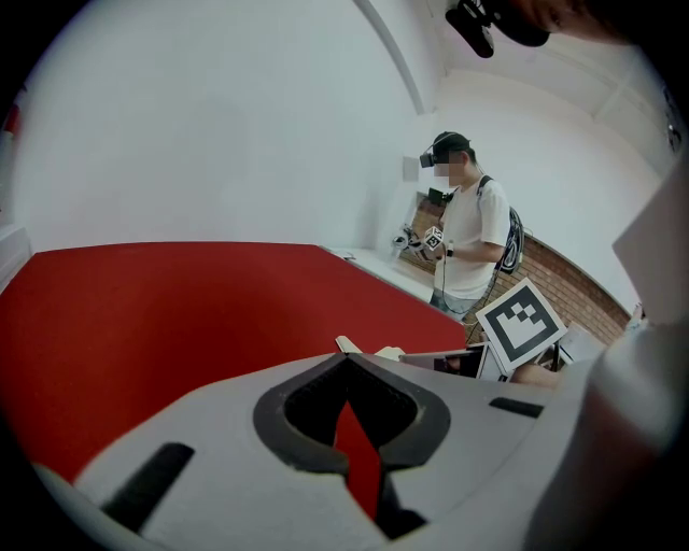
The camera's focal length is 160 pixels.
foreground pick, point (403, 376) vs point (464, 269):
point (403, 376)
depth of the person near (470, 231) (cm):
71.7
point (432, 225) camera range (cm):
156.0
distance between point (464, 269) and the person near (470, 231) (cm):
21.0
lens-to-point (220, 311) distance (cm):
24.2
point (251, 297) depth estimate (cm):
31.3
nearer item, point (420, 384) vs point (339, 225):
point (420, 384)
est. distance point (403, 376) to point (432, 225) (cm):
182.1
